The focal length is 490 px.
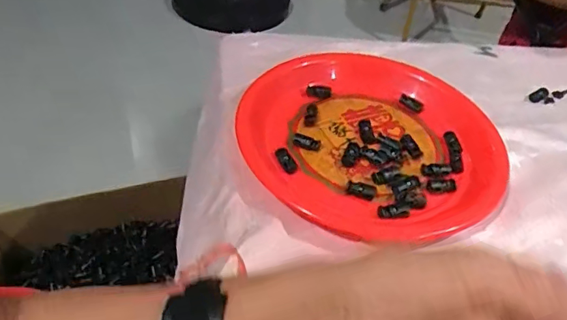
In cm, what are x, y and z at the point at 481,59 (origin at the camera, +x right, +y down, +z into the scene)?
(25.8, -13.0, 63.3)

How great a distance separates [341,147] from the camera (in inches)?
18.91

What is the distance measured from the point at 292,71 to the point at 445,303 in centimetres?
34.1

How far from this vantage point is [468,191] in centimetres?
44.9

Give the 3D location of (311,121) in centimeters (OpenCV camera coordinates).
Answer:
(2.9, -4.0, 50.1)

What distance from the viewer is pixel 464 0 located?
5.552 feet

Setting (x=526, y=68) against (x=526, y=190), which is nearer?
(x=526, y=190)

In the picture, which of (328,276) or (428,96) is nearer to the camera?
(328,276)

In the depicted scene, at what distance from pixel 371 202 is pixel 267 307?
0.651 ft

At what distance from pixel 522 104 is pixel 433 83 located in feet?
0.415

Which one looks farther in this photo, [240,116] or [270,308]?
[240,116]

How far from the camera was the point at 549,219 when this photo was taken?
440 mm

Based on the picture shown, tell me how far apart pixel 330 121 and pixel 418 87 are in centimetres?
11.1

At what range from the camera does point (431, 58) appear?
2.109 ft

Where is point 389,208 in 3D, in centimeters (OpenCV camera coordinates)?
(9.4, 4.3, 43.2)

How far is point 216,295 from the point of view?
0.917 ft

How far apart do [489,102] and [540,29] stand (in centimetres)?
34.9

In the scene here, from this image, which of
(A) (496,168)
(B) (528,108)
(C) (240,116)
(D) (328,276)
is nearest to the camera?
(D) (328,276)

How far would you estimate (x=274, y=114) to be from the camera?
0.522 meters

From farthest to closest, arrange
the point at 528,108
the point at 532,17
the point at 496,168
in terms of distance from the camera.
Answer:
the point at 532,17, the point at 528,108, the point at 496,168

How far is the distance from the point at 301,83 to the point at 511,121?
0.784ft

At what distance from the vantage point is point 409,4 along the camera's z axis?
5.857 feet

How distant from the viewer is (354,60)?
1.818ft
